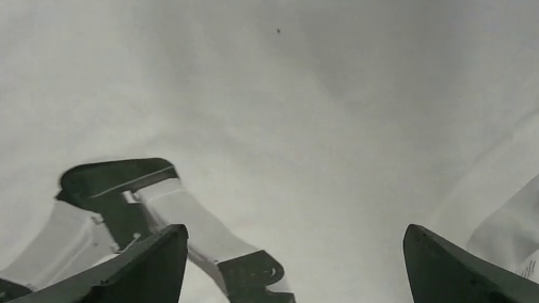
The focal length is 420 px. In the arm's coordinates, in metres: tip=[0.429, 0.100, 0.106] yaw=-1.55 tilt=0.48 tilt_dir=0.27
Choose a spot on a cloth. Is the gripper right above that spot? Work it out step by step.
Cloth: pixel (348, 81)
Spot straight below the gripper: (316, 154)
Offset right in the picture ≈ 0.017 m
Offset up in the picture ≈ 0.040 m
Picture right, in the arm's axes = (cos(yaw), sin(yaw)) = (cos(-1.55), sin(-1.55)) = (0.021, -1.000)
Picture up, in the arm's axes = (-sin(yaw), cos(yaw)) = (1.000, 0.021)
Move = offset right · picture right + offset up · picture up = 0.017 · (0.021, -1.000) + 0.040 · (1.000, 0.021) = (0.040, -0.016) m
Goal = tip + move = (0.429, 0.100) + (0.040, -0.016) = (0.469, 0.084) m
Length of the move = √(0.040² + (-0.016)²) = 0.043 m
Lined up (within 0.02 m)? 0.043 ≥ 0.02, so no
